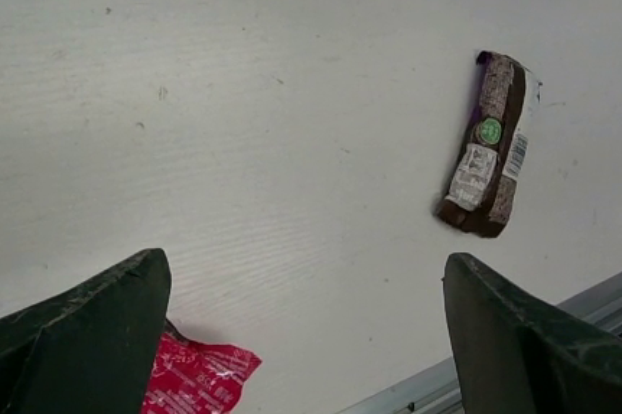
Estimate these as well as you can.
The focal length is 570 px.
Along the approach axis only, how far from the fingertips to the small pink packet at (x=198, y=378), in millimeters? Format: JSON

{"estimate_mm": 23}

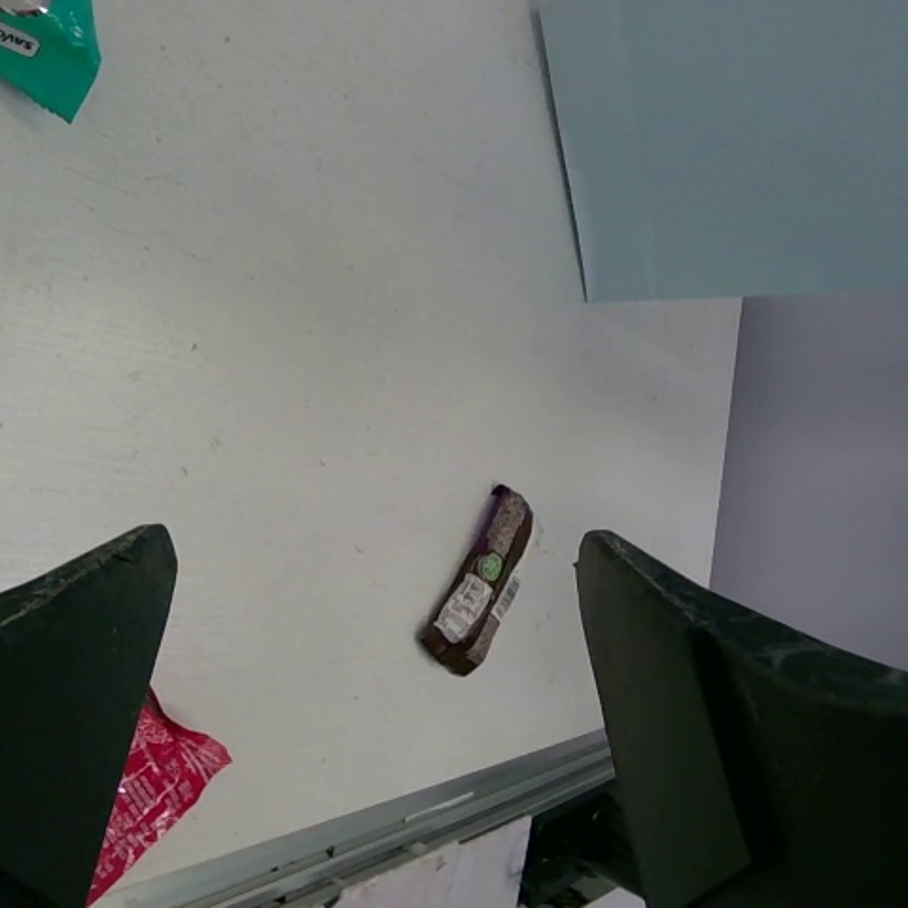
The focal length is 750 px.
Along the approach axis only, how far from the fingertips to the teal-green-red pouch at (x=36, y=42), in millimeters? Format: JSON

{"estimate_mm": 184}

